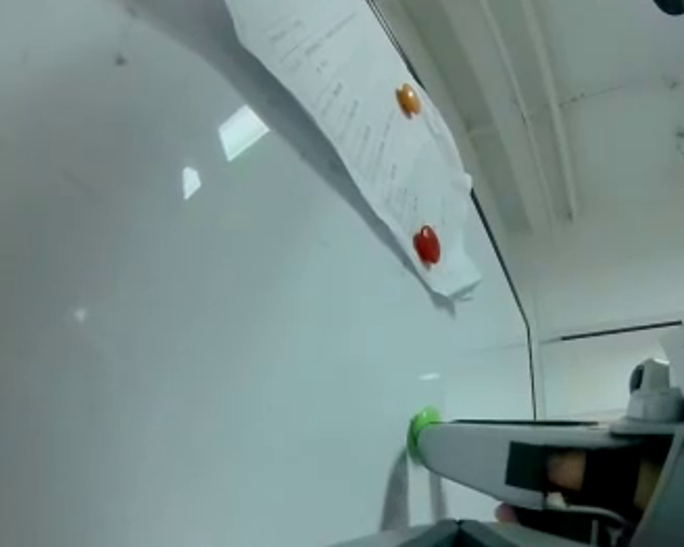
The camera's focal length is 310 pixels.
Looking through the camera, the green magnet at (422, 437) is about 15 centimetres away.
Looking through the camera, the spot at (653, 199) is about 195 centimetres away.
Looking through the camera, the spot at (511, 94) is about 181 centimetres away.
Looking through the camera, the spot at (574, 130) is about 199 centimetres away.
